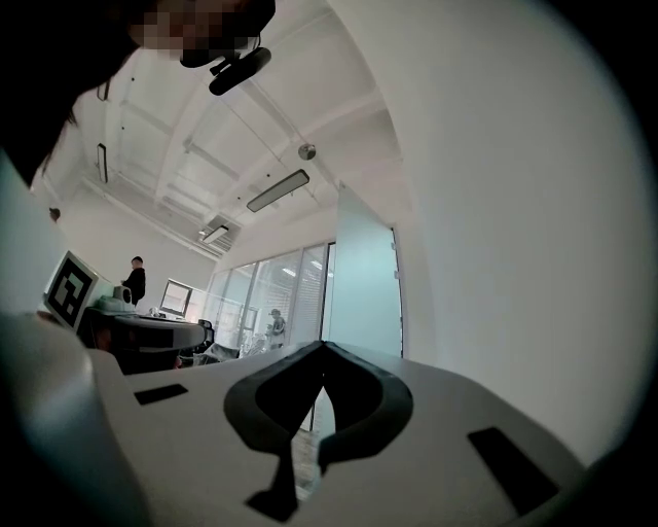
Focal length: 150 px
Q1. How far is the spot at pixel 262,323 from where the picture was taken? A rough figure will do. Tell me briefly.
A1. 2.2 m or so.

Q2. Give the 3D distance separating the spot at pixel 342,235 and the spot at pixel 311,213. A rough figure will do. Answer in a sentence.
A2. That's roughly 1.8 m.

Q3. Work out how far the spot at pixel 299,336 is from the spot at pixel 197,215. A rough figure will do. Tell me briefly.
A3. 4.3 m

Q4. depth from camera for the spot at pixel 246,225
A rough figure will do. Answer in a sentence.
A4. I'd say 4.1 m.

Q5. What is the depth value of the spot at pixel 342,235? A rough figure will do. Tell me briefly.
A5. About 1.0 m.

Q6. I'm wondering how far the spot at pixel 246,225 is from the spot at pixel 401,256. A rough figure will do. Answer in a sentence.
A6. They're about 4.1 m apart.

